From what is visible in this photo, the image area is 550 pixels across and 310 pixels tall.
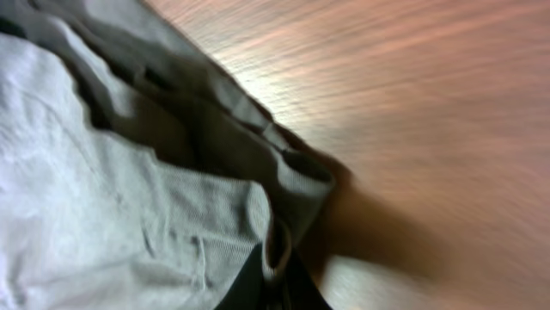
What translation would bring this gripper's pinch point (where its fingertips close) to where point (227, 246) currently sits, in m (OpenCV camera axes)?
(-0.019, 0.004, 0.024)

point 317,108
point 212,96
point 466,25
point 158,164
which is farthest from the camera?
point 158,164

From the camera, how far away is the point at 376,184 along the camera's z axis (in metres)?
0.083

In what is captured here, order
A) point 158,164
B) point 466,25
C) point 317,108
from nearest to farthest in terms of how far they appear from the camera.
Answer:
1. point 466,25
2. point 317,108
3. point 158,164

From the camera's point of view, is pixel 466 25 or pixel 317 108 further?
pixel 317 108

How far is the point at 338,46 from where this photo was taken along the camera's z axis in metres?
0.079

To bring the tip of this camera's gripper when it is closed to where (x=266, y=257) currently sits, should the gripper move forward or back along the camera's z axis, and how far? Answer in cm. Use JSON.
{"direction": "back", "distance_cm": 1.8}

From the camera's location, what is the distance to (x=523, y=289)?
0.068 m

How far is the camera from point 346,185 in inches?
3.50

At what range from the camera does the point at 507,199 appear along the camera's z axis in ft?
0.215

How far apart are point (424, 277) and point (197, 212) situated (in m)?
0.089

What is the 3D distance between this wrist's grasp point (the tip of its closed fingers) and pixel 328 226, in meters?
0.022

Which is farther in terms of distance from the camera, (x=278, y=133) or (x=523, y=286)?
(x=278, y=133)

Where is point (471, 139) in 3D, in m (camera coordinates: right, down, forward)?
(0.048, -0.004, 0.067)

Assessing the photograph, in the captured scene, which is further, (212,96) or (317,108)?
(212,96)

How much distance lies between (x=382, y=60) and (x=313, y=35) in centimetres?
2.2

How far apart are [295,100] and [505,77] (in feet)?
0.175

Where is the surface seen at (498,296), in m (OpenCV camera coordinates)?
(0.058, 0.037, 0.072)

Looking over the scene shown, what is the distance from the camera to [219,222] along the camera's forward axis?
0.384 ft

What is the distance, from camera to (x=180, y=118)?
126 millimetres

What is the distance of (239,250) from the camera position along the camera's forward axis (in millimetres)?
114

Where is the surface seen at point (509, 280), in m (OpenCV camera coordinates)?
(0.060, 0.032, 0.069)

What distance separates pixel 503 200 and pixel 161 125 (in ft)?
0.414

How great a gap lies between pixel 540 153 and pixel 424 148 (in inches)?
0.89

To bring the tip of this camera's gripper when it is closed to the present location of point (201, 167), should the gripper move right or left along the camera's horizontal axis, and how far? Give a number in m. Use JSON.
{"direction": "left", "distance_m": 0.031}

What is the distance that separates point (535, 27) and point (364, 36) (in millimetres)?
34

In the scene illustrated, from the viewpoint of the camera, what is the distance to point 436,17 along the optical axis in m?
0.065
